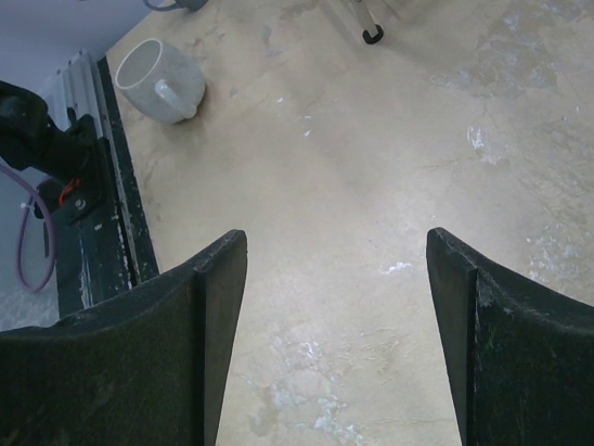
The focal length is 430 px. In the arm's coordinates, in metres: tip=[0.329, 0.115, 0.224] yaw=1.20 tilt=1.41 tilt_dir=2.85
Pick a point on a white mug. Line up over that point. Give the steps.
White mug: pixel (159, 77)
Going straight down, the gripper lands at: (460, 333)
Gap right in the picture ~ -0.298 m
Gap up in the picture ~ 0.304 m
Picture right, in the arm's axes = (cos(yaw), sin(yaw)) = (cos(1.20), sin(1.20)) = (0.362, 0.932)
Picture up, in the arm's axes = (-sin(yaw), cos(yaw)) = (-0.932, 0.362)
Move = gap right * picture right + gap up * picture up = -0.298 * (0.362, 0.932) + 0.304 * (-0.932, 0.362) = (-0.391, -0.168) m
Goal = tip + move = (0.329, 0.115) + (-0.391, -0.168) = (-0.062, -0.053) m
Distance to move = sqrt((-0.391)**2 + (-0.168)**2) = 0.426 m
Lined up already (within 0.02 m)? 0.426 >= 0.02, so no
